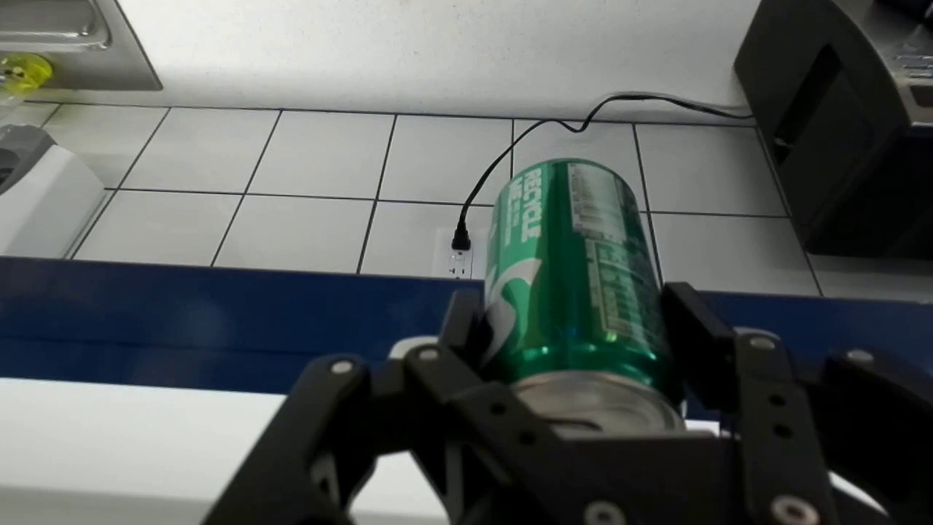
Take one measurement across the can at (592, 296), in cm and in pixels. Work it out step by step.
Physical span ≈ 5.1 cm
Opposite edges: (486, 308), (657, 289)
Apparent span = √((657 - 486)² + (308 - 289)²) = 172 px
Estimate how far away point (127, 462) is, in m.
0.376
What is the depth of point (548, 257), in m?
0.157
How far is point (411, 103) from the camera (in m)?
0.903
